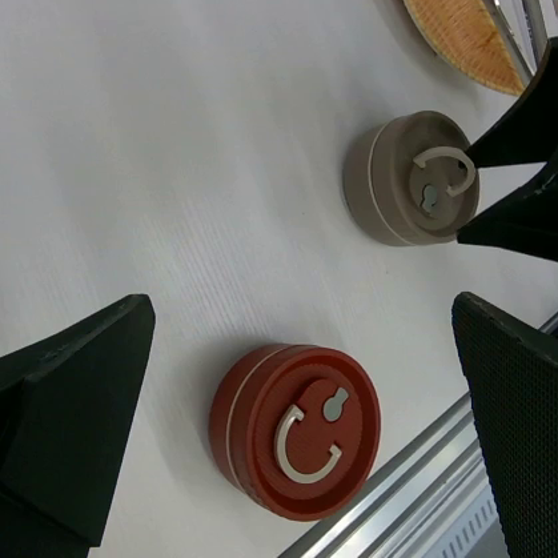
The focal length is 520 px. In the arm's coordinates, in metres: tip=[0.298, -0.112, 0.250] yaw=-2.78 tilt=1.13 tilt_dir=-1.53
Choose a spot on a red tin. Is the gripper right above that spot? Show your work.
Red tin: at (294, 432)
Going straight down, the gripper lands at: (107, 316)
Gap right in the picture ≈ 0.112 m
Gap up in the picture ≈ -0.077 m
Picture right, in the arm's axes = (cos(yaw), sin(yaw)) = (cos(-2.78), sin(-2.78)) = (-0.935, -0.354)
Picture up, in the arm's axes = (-sin(yaw), cos(yaw)) = (0.354, -0.935)
Move = gap right · picture right + gap up · picture up = 0.112 · (-0.935, -0.354) + (-0.077) · (0.354, -0.935) = (-0.132, 0.032) m
New position = tip + move = (0.298, -0.112) + (-0.132, 0.032) = (0.166, -0.080) m
Distance to move = √((-0.132)² + 0.032²) = 0.136 m
Lined up (within 0.02 m)? 0.136 ≥ 0.02, so no
